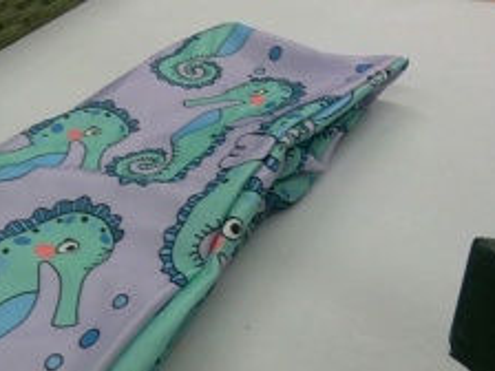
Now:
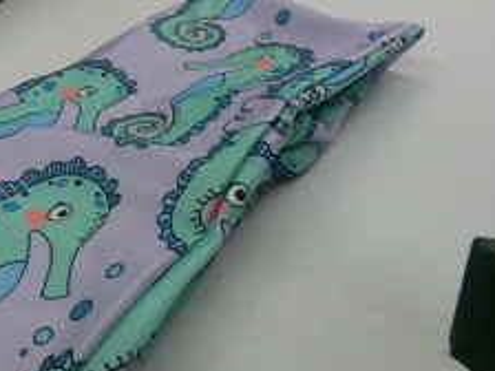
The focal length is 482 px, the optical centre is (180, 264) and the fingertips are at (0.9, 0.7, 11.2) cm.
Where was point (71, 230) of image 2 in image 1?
[79, 262]
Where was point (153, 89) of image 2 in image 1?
[154, 127]
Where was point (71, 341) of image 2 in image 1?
[81, 367]
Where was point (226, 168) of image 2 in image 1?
[222, 204]
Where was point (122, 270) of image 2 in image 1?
[127, 301]
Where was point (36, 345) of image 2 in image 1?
out of view
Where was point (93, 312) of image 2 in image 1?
[101, 340]
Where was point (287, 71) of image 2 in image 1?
[279, 106]
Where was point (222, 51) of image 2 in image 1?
[218, 87]
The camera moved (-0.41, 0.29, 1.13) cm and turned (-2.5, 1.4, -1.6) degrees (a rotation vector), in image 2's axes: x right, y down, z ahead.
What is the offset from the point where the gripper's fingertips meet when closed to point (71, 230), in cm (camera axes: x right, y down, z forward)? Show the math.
In image 1: (79, 262)
Lens distortion: small
Without the rotation = (79, 262) rotated by (2.5, -1.4, 1.6) degrees = (67, 238)
Shift in y = 238 − 230 = 8 px, too small to triangulate
Depth ≈ 16.9 cm
Right of the camera = (x − centre x) × depth / focal length = (71 − 180) × 16.9 / 482 = -3.8 cm
Down from the camera = (y − centre y) × depth / focal length = (230 − 264) × 16.9 / 482 = -1.2 cm
Offset = (right, down, depth) − fingertips = (-3.8, -1.2, 16.9) − (0.9, 0.7, 11.2) = (-4.7, -1.9, 5.7) cm
If I closed now, would that point be between the fingertips? no
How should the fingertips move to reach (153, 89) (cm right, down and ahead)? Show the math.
In image 1: (154, 127)
Lens distortion: small
Without the rotation = (154, 127) rotated by (2.5, -1.4, 1.6) degrees = (146, 103)
Shift in y = 103 − 89 = 14 px
Pixels from centre = 103 − 264 = -161 px
Depth = (focal length × move down − pixels from centre × move ahead) / shift = (482 × 0.29 − (-161) × 1.13) / 14 = (139.78 − (-181.93)) / 14 = 321.71 / 14 = 23.0 cm
Right of the camera = (x − centre x) × depth / focal length = (153 − 180) × 23.0 / 482 = -1.3 cm
Down from the camera = (y − centre y) × depth / focal length = (89 − 264) × 23.0 / 482 = -8.4 cm
Offset = (right, down, depth) − fingertips = (-1.3, -8.4, 23.0) − (0.9, 0.7, 11.2) = (-2.2, -9.1, 11.8) cm
If I closed now, would that point be between the fingertips? no
